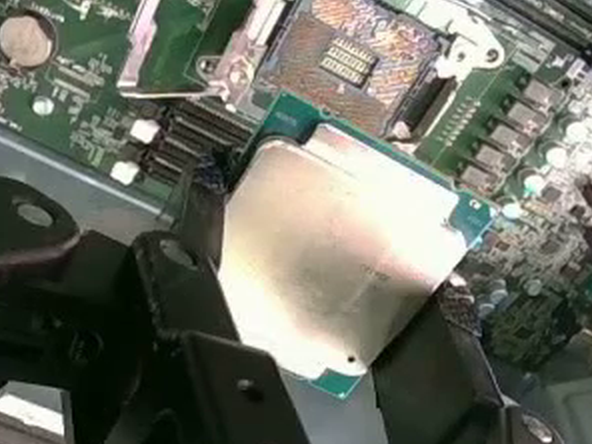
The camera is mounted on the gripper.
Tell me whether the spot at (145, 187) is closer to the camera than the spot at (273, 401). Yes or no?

No.

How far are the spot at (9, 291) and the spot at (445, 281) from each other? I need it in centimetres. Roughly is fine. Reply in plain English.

It comes to 9 cm.

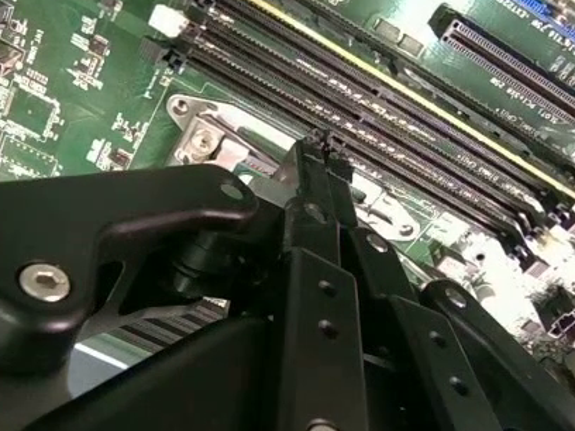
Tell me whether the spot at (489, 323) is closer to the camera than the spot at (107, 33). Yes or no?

Yes.

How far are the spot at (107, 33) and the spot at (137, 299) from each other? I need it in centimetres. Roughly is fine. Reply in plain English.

It comes to 11 cm.

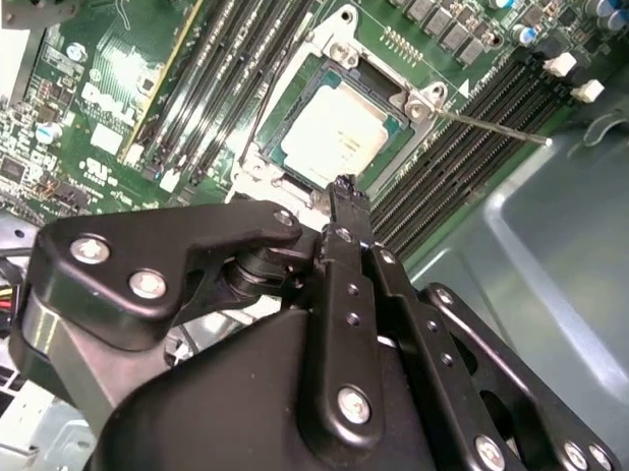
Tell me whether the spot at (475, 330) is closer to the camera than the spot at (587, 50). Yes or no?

Yes.

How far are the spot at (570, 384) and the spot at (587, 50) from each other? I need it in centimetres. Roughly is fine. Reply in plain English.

It comes to 15 cm.

